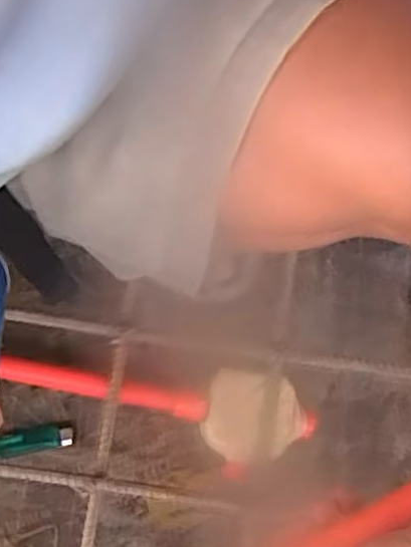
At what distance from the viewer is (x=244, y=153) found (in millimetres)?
382

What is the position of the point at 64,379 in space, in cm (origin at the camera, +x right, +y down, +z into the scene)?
(-14.2, 10.7, 73.8)

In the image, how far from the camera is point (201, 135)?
1.272 ft

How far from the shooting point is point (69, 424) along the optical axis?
0.754m

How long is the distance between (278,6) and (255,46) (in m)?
0.022

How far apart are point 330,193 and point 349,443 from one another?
457mm

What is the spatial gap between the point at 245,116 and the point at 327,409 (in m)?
0.473

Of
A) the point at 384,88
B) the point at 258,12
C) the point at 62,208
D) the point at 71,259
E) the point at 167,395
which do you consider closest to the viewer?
the point at 384,88

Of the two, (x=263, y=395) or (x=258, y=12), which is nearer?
(x=258, y=12)

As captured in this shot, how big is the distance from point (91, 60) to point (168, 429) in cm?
49.8

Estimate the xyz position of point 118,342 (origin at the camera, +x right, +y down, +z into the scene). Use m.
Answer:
(-0.085, 0.068, 0.721)

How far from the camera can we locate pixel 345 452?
765 millimetres

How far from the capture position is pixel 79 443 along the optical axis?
74.9 centimetres

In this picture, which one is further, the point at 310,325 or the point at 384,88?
the point at 310,325

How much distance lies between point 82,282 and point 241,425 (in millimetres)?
233

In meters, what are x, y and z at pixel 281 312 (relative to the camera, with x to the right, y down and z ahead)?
(0.077, 0.040, 0.757)

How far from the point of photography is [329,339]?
2.631 ft

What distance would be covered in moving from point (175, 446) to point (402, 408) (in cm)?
24.1

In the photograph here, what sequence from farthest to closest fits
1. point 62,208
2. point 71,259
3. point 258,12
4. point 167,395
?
point 71,259 → point 167,395 → point 62,208 → point 258,12

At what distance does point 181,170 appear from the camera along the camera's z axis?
40.2 centimetres

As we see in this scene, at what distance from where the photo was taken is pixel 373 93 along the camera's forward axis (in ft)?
1.139

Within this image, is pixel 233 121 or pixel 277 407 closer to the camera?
pixel 233 121

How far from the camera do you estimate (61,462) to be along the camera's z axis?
2.418ft
